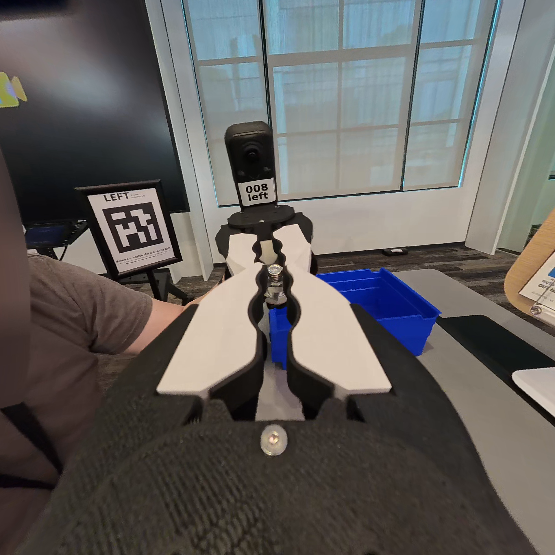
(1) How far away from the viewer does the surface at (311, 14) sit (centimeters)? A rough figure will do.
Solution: The surface at (311, 14) sits about 221 cm away.
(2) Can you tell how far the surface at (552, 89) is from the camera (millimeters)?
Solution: Somewhere near 2267 mm.
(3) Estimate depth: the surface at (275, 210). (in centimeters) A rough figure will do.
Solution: About 26 cm from the camera.
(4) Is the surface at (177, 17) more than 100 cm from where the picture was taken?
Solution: Yes
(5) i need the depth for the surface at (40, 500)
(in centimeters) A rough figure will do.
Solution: That's 26 cm.
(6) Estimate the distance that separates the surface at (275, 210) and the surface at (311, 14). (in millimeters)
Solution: Best guess: 3126 mm.
